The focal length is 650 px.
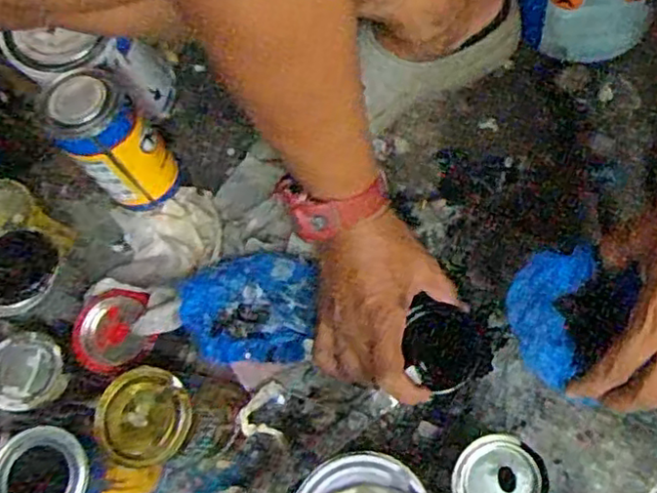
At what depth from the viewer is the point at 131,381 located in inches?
21.02

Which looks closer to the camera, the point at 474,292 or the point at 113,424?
the point at 113,424

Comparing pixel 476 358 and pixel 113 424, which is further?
pixel 476 358

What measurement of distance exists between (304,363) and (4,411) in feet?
0.815

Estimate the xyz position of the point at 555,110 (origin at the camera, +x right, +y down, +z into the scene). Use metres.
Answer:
(0.233, -0.140, 0.641)

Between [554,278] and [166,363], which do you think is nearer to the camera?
[554,278]

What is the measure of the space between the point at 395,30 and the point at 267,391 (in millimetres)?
347

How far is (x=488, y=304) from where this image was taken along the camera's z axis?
0.627 meters

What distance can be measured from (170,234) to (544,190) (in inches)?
14.81

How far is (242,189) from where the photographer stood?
2.278 feet

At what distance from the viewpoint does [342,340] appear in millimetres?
523

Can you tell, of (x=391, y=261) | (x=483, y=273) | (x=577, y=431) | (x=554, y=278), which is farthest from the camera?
(x=483, y=273)

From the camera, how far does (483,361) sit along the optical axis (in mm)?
617

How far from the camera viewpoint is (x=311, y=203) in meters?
0.483

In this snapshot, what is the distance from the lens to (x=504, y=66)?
2.195 feet

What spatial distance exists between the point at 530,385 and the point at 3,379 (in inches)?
18.18

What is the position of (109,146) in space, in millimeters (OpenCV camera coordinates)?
(-183, -86, 608)

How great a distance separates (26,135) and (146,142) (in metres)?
0.138

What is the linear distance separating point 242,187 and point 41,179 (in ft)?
0.686

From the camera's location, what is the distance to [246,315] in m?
0.598

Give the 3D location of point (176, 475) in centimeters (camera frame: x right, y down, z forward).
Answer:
(-13.4, 20.9, 63.3)

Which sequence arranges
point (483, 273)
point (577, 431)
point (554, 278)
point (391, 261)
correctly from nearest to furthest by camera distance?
point (554, 278), point (391, 261), point (577, 431), point (483, 273)

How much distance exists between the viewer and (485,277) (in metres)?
0.639
